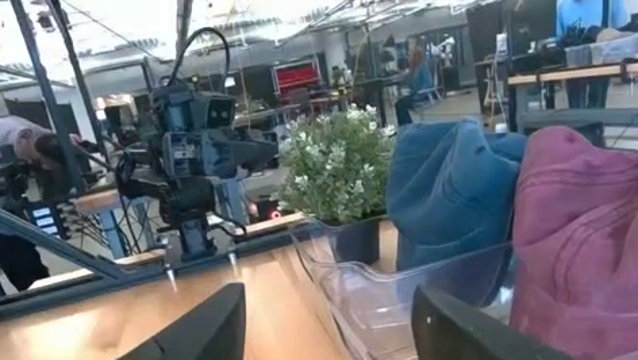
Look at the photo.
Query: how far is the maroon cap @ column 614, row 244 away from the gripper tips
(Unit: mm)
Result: Roughly 273 mm.
